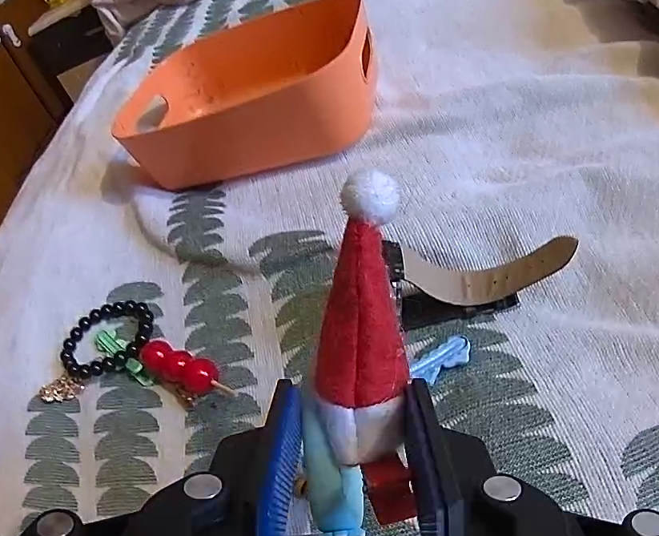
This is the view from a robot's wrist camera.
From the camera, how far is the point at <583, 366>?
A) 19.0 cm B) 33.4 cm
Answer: A
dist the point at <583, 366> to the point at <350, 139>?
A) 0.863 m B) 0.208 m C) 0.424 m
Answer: B
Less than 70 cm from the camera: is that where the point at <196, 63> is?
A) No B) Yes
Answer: B
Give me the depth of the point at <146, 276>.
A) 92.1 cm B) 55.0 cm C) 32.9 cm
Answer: C
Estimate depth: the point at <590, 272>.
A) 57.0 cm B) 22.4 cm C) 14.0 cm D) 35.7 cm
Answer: B
